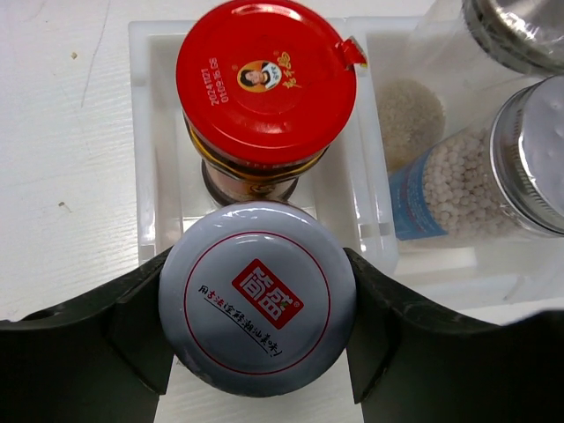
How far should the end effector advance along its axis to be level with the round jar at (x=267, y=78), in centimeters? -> Around 3.2 centimeters.
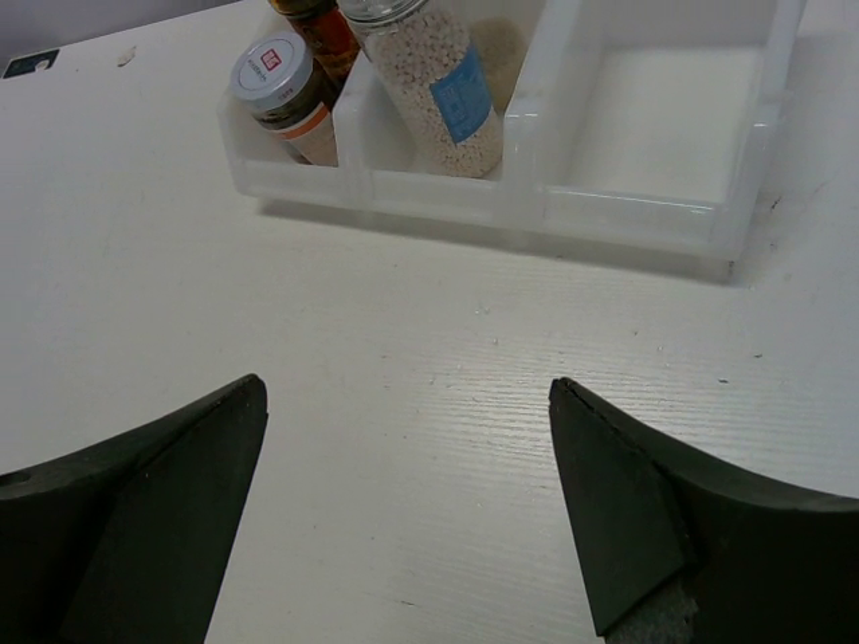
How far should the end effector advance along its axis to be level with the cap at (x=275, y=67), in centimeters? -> Around 27.8 centimeters.
